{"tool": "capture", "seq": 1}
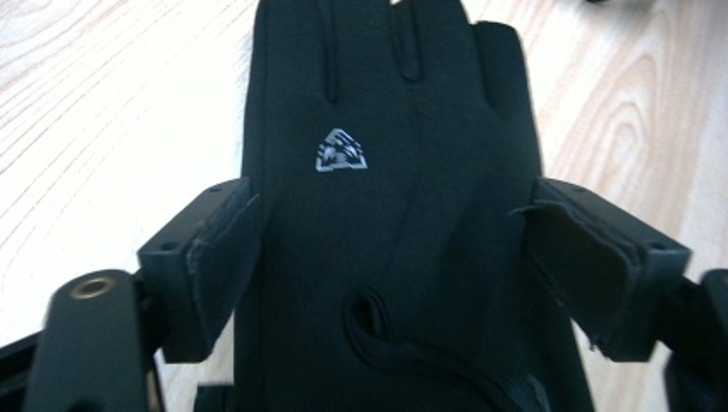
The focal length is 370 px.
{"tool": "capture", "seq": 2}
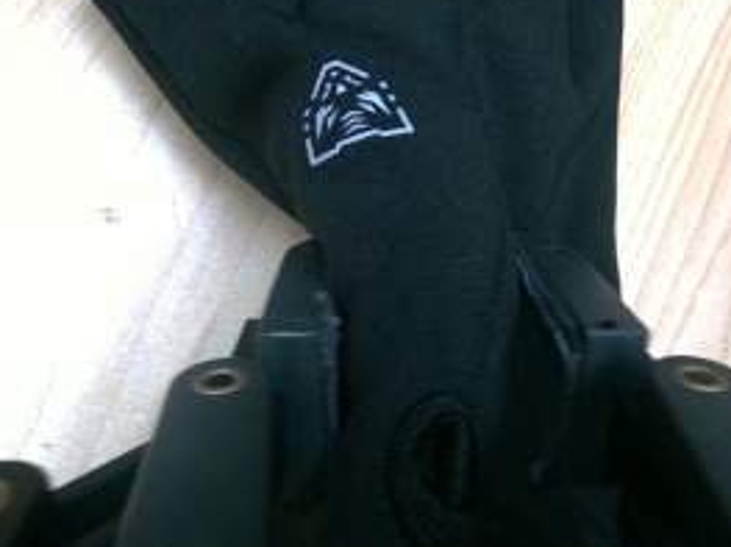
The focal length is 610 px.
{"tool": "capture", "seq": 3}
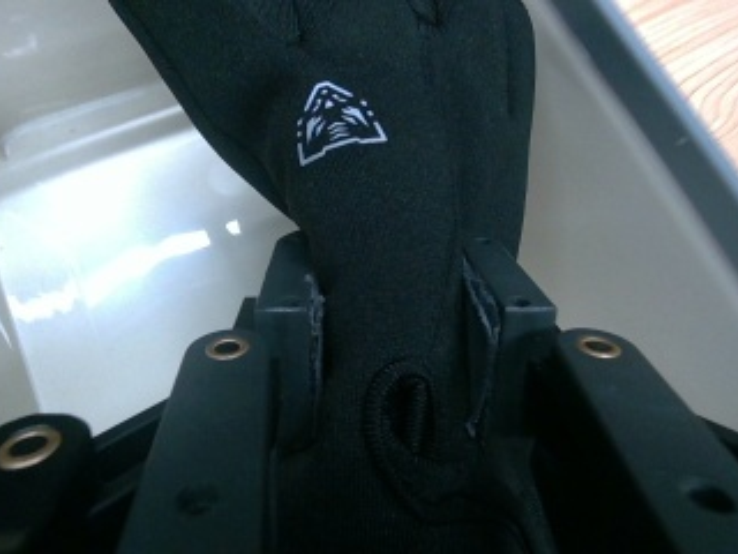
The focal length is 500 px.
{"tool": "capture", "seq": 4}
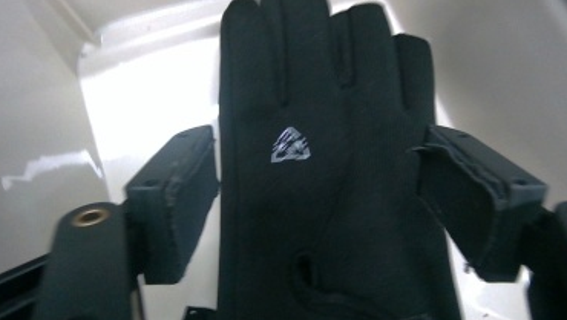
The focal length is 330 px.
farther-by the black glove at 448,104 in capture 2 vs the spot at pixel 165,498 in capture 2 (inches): 1.6
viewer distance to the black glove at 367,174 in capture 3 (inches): 3.6
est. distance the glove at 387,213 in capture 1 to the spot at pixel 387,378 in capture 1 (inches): 1.9
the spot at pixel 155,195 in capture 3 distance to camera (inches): 7.3
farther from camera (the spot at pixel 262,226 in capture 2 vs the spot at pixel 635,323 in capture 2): spot at pixel 262,226 in capture 2
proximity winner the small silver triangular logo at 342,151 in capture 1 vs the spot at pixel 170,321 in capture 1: spot at pixel 170,321 in capture 1
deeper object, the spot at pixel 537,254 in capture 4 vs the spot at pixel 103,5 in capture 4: spot at pixel 103,5 in capture 4
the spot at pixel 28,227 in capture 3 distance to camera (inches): 6.9
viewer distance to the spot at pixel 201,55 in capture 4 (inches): 6.9
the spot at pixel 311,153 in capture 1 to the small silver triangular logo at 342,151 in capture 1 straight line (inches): 0.4
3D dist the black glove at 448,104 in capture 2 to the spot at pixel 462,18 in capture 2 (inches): 0.8
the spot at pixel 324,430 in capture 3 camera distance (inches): 3.3
